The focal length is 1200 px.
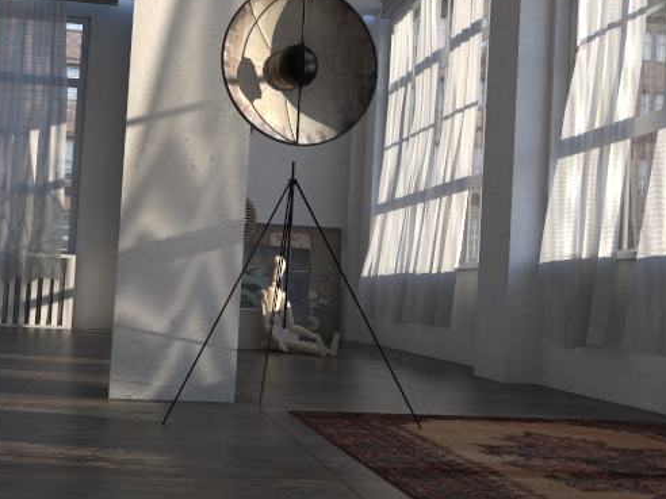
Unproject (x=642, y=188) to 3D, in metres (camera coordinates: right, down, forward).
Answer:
(1.80, -0.35, 6.93)

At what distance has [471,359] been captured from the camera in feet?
33.2

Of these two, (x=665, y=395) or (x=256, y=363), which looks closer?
(x=665, y=395)

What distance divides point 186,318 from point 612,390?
2650mm

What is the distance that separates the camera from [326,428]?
15.7ft

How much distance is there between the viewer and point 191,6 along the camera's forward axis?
227 inches

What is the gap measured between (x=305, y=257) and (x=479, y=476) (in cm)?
1117

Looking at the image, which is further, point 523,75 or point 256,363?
point 256,363

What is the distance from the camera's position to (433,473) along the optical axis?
11.9 ft

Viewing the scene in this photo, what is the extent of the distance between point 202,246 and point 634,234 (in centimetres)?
271

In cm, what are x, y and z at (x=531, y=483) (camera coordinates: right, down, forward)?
(59, 69, 354)

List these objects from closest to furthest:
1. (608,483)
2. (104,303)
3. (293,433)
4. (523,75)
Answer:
(608,483) → (293,433) → (523,75) → (104,303)

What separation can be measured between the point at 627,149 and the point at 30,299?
8.94 meters

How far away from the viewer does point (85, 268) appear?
14373 mm

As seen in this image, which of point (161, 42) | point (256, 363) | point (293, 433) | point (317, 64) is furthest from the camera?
point (256, 363)

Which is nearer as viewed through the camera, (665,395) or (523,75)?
(665,395)

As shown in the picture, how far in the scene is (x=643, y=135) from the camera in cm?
695

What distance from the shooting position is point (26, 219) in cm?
1361

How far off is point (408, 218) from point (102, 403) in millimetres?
6781

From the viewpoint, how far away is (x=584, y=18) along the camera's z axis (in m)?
7.99

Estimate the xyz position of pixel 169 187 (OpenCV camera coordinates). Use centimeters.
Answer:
(-77, -30, 572)

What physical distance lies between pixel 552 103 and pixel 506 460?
4.57 metres

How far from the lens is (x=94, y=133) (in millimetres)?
14441
